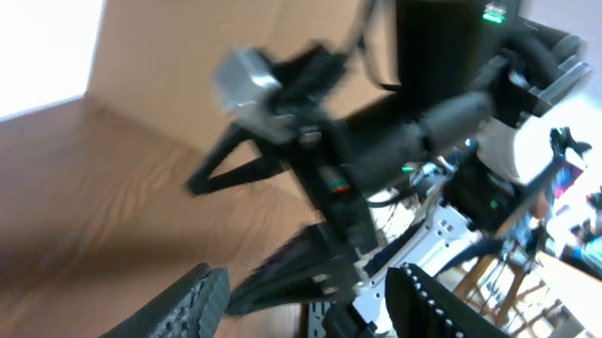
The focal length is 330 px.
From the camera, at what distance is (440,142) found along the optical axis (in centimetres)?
19.8

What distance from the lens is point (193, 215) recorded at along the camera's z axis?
73.8 cm

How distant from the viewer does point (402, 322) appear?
7.2cm

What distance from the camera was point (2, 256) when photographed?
1.549 ft

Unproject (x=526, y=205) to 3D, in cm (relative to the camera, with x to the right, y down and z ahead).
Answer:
(26.8, 4.3, 38.1)

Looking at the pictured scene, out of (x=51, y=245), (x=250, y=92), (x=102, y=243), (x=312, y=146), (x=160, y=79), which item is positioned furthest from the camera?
(x=160, y=79)

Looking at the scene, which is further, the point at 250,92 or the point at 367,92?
the point at 367,92

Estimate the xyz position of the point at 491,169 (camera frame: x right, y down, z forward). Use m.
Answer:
(0.228, 0.000, 0.383)

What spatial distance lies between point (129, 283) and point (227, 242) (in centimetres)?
22.3

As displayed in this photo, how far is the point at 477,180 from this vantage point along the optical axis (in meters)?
0.400

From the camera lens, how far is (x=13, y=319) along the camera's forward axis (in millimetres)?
415

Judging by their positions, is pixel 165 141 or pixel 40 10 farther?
pixel 165 141

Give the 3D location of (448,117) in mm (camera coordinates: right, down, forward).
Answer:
(87, -30, 191)

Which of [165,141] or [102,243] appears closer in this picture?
[102,243]

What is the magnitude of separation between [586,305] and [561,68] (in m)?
1.790

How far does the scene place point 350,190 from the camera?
179 mm

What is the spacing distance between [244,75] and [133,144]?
2.673 feet

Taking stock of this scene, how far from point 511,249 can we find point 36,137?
186.8 cm

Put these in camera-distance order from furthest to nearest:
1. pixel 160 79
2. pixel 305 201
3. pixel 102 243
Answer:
pixel 305 201, pixel 160 79, pixel 102 243

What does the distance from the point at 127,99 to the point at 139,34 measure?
0.188 m

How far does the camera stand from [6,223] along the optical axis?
1.689ft

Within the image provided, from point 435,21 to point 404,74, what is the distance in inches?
1.50

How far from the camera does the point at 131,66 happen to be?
895mm
